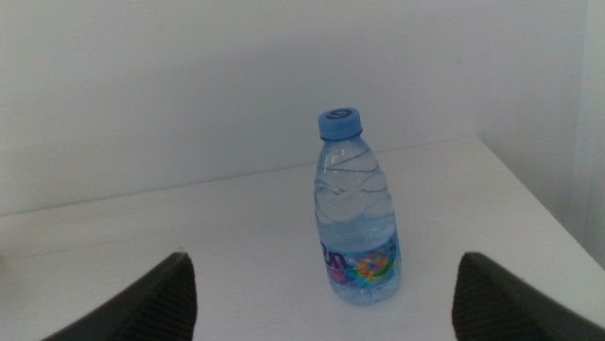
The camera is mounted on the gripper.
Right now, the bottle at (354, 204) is 21.4 cm from the gripper tips.
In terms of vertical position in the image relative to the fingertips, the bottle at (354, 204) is further up.
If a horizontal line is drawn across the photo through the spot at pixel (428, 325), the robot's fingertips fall above it.
